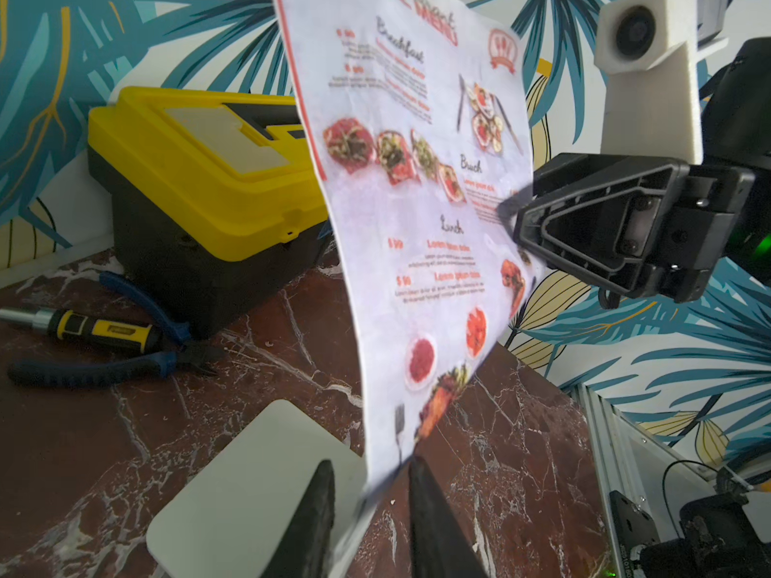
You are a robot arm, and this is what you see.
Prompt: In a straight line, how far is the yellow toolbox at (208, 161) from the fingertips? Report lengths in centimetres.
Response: ~25.1 centimetres.

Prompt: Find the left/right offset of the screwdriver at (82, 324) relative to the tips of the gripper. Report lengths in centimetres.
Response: 25.4 centimetres to the left.

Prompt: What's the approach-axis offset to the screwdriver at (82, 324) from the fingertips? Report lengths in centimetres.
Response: ~17.9 centimetres.

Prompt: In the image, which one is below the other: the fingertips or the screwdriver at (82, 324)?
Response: The fingertips.

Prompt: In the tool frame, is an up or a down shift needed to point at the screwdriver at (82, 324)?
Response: Down.

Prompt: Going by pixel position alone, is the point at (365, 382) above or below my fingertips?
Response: Above.

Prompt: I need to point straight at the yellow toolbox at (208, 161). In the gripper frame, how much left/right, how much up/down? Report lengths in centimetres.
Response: 12.8 centimetres to the left / 5.3 centimetres up.

